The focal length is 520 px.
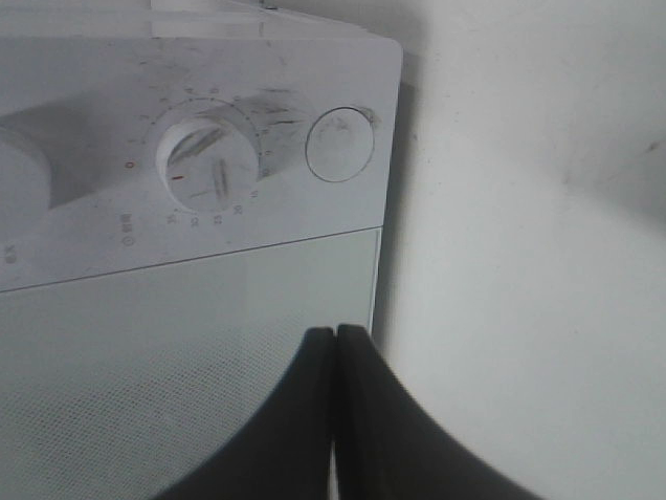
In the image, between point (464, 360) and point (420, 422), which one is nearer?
point (420, 422)

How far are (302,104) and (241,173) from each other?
0.140ft

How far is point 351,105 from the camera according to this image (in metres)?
0.232

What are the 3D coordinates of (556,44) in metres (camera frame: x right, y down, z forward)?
(0.078, -0.072, 0.182)

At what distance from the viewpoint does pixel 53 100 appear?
7.11 inches

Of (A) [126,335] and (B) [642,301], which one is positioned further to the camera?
(A) [126,335]

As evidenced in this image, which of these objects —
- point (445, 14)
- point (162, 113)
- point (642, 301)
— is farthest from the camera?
point (445, 14)

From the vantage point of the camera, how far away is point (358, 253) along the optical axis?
0.272 metres

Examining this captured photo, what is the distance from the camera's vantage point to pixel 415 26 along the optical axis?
9.87 inches

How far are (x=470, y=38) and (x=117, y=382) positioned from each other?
0.218 meters

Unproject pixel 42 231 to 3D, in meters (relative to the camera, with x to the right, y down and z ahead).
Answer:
(-0.109, -0.007, 0.198)

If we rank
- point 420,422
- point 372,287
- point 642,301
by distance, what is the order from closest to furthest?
point 420,422 → point 642,301 → point 372,287

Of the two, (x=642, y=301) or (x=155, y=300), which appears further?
(x=155, y=300)

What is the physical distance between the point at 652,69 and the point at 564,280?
7.6cm

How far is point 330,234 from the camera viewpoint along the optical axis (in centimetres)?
25.9

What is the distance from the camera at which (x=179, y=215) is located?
219mm

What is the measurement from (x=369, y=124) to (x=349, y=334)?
0.150 m

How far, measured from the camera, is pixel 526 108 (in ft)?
0.648

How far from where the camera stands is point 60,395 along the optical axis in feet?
0.769

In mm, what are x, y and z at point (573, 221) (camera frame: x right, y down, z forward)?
(85, -10, 186)

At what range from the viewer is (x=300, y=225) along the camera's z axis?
0.248 meters

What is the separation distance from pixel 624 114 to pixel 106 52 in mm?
173

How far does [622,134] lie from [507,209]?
0.056 metres
